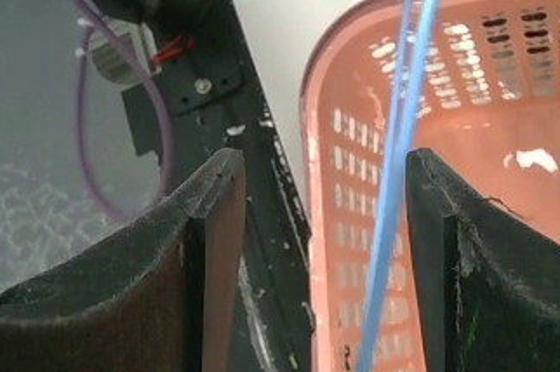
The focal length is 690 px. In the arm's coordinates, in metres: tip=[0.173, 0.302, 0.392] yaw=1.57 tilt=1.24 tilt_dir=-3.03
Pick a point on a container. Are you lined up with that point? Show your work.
Container: pixel (559, 99)
Going straight down, the gripper lands at: (495, 268)
Offset right in the image ≈ 0.056 m
Offset up in the image ≈ 0.116 m
Image right, in the arm's axes = (cos(yaw), sin(yaw)) = (cos(1.57), sin(1.57)) = (0.001, 1.000)
Image up, in the arm's axes = (-sin(yaw), cos(yaw)) = (-1.000, 0.001)
Move = offset right × image right + offset up × image up = 0.056 × (0.001, 1.000) + 0.116 × (-1.000, 0.001) = (-0.116, 0.056) m
Goal = tip + move = (0.173, 0.302) + (-0.116, 0.056) = (0.057, 0.358) m
Distance to move = √((-0.116)² + 0.056²) = 0.129 m
Lined up (within 0.02 m)? 0.129 ≥ 0.02, so no
